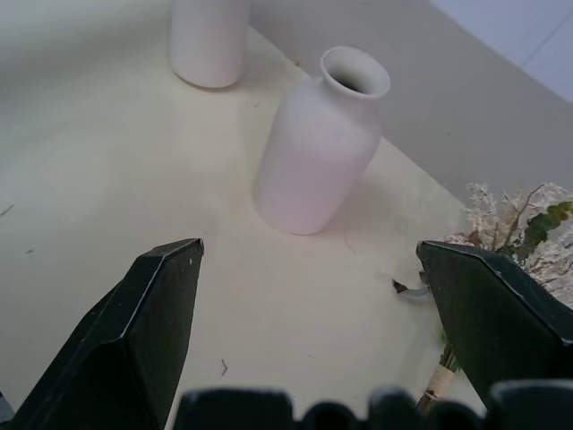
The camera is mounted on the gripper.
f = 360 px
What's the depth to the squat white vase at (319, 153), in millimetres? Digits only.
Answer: 238
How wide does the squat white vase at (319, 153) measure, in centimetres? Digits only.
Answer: 7.4
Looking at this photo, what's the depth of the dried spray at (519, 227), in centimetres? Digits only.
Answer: 29.8
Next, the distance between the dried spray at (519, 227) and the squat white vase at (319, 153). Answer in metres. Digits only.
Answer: 0.194
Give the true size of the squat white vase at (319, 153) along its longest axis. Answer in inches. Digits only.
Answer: 6.1
